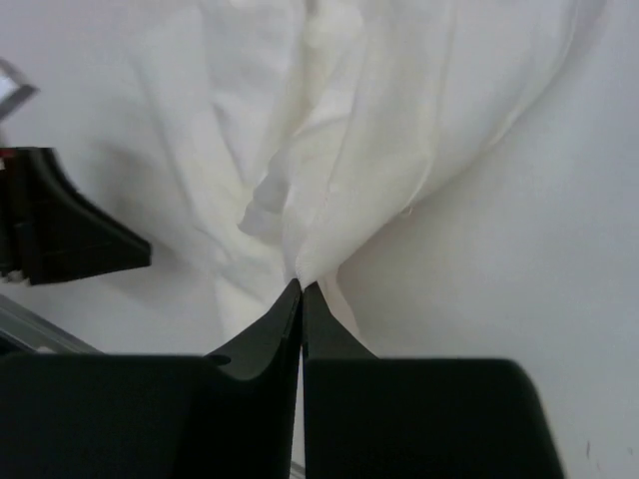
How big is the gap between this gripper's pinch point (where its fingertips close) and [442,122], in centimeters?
21.8

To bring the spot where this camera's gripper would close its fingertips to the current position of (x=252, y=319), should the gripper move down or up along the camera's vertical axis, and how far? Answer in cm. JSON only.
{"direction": "down", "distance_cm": 5.8}

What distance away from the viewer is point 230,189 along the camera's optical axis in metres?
0.381

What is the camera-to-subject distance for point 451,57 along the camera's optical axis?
30.4 centimetres

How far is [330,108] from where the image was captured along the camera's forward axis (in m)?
0.314

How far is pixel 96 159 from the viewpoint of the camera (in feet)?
1.401

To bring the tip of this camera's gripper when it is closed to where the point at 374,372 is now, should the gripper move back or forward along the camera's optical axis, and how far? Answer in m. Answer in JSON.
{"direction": "back", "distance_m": 0.116}

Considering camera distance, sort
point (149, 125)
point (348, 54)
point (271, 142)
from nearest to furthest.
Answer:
point (348, 54) < point (271, 142) < point (149, 125)

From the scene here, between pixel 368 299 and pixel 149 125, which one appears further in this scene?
pixel 149 125

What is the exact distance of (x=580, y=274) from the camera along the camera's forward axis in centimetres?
31.7

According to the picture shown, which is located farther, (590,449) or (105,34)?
(105,34)

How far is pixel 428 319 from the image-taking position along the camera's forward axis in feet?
1.158

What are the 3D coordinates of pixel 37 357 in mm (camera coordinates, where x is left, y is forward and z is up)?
(25, 34, -10)

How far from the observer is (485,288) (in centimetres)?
33.7

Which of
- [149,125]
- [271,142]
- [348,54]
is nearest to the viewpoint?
[348,54]

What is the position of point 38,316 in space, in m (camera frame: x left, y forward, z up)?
(0.346, 0.475, -0.088)

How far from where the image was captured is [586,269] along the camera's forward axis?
316mm

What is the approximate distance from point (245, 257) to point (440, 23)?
10.35 inches

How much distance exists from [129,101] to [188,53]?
3.34 inches

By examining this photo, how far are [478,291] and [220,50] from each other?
32.2 cm

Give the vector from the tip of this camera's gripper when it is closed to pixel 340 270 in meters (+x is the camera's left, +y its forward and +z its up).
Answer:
(-0.026, 0.219, -0.007)

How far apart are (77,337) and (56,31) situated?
0.346 m

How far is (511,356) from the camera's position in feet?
1.108

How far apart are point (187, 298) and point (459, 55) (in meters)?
0.344

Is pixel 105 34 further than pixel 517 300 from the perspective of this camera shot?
Yes

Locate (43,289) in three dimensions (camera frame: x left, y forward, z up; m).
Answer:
(0.334, 0.468, -0.054)

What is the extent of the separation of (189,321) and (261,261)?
11.5 cm
